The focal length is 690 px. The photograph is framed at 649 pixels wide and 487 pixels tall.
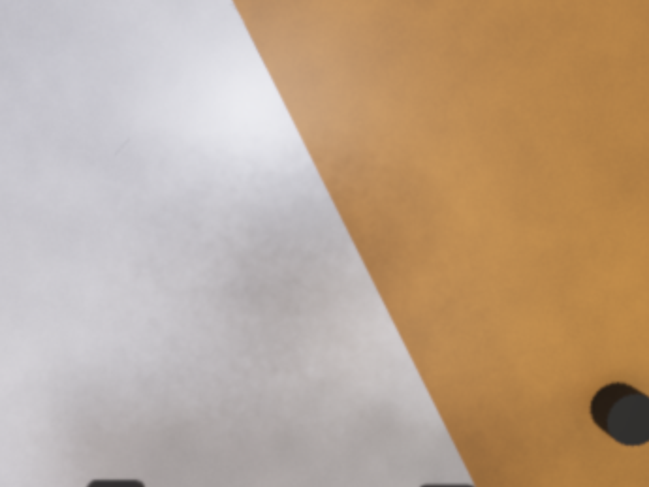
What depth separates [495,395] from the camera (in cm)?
23.6

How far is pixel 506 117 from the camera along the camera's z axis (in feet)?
0.739

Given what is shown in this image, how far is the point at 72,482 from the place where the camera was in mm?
228

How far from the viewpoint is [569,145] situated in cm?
22.8

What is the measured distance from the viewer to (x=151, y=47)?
21.4 cm

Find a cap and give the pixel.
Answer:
(625, 414)

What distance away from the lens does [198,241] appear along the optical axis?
22.2 centimetres

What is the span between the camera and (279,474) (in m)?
0.233

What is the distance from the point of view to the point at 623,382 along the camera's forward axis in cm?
23.8
